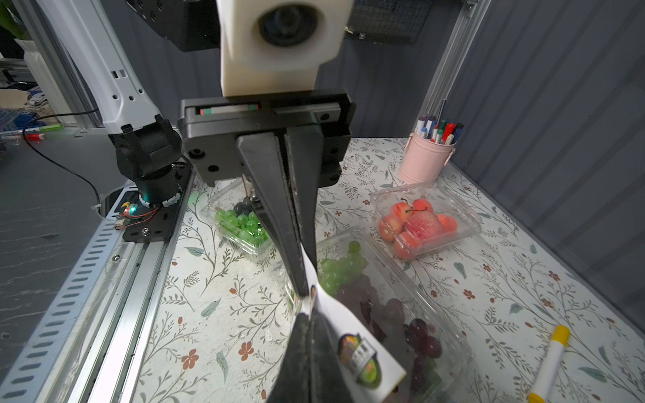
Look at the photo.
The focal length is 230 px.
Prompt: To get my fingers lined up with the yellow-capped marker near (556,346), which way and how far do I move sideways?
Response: 0.334 meters to the right.

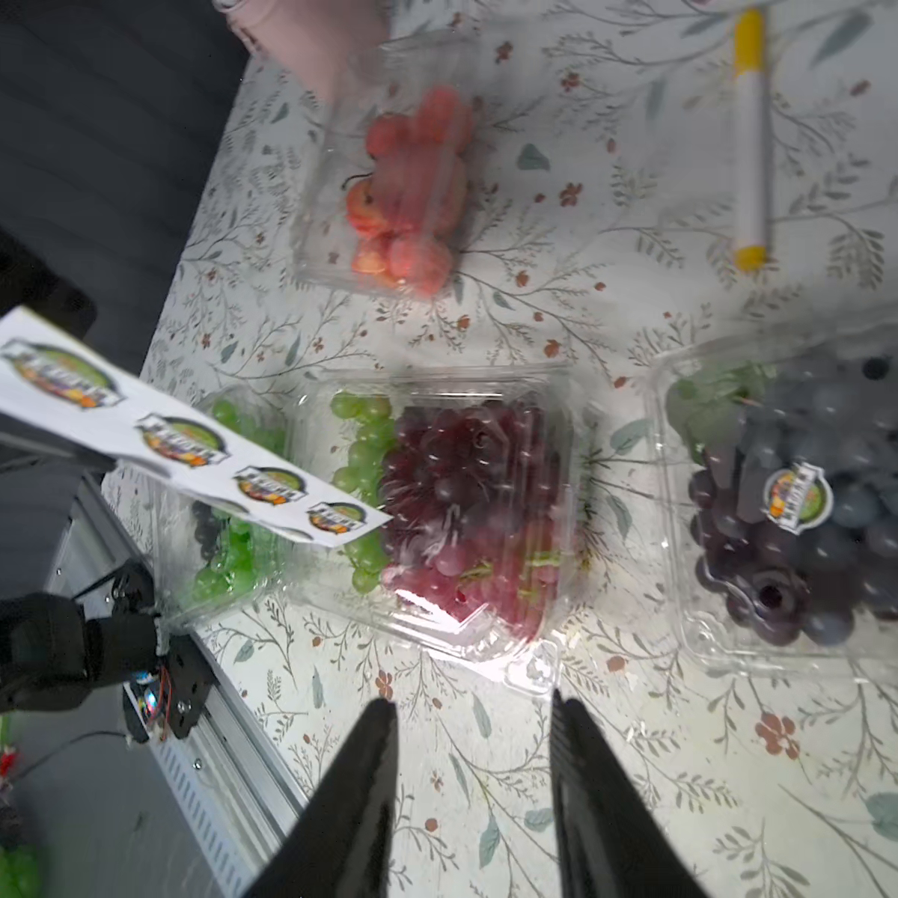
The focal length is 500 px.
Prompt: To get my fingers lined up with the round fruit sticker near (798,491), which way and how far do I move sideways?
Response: 0.117 meters to the right.

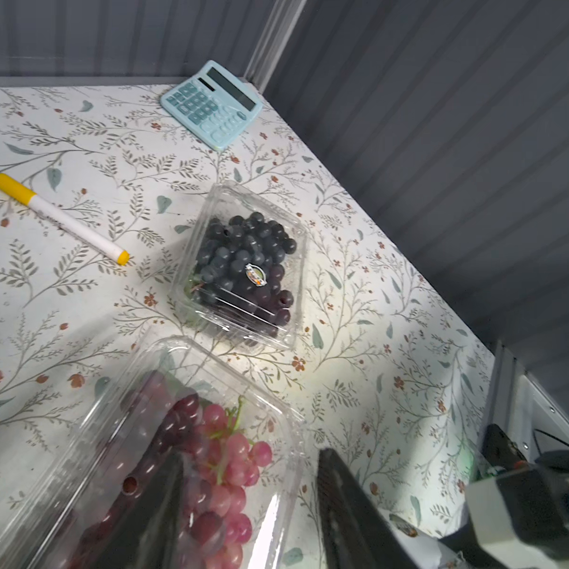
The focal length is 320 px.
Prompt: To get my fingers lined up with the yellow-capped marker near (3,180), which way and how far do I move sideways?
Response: 0.235 meters to the left.

